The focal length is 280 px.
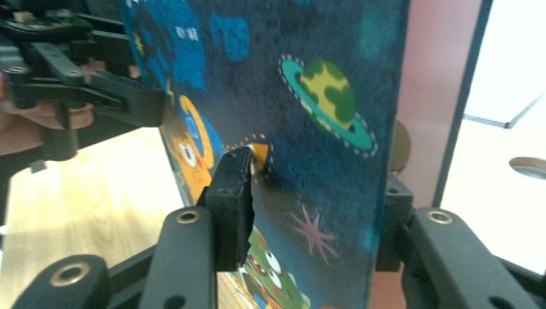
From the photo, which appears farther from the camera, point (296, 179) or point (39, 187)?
point (39, 187)

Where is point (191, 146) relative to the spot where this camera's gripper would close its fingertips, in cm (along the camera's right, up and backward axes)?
(-5.9, 1.2, -6.2)

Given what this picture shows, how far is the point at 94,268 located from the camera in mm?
55

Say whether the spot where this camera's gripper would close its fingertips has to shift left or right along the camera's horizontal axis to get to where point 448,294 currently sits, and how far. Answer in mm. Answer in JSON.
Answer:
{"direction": "right", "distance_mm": 23}

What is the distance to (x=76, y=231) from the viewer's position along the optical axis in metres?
0.32

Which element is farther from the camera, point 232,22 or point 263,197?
point 263,197

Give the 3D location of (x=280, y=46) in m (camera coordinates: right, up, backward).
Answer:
(0.002, 0.027, -0.069)

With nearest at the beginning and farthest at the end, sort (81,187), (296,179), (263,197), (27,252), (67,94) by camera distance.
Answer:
(296,179), (263,197), (67,94), (27,252), (81,187)

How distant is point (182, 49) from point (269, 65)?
0.06m

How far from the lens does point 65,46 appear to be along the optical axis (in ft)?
0.58

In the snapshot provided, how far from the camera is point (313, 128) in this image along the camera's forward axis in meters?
0.07

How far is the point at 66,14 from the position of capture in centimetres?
18.7

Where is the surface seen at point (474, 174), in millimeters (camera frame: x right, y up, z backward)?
(239, -24, -329)

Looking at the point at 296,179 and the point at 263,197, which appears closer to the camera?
the point at 296,179

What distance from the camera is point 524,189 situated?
0.977 ft

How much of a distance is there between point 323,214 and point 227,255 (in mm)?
29

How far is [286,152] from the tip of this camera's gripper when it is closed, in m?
0.03

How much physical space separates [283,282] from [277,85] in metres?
0.10

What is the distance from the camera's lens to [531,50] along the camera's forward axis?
4.367ft

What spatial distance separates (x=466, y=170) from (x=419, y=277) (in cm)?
33.7

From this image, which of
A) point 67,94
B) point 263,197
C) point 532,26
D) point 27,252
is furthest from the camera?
point 532,26

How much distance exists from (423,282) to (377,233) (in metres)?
0.01

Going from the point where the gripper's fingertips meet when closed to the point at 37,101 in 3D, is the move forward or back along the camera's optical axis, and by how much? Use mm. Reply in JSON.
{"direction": "forward", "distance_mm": 38}

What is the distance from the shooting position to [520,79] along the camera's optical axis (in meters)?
1.42

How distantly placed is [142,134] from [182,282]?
55.4 centimetres

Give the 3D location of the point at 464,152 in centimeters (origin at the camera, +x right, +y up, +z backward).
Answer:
(25.5, 0.2, -37.0)

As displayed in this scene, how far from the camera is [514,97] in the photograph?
4.842 ft
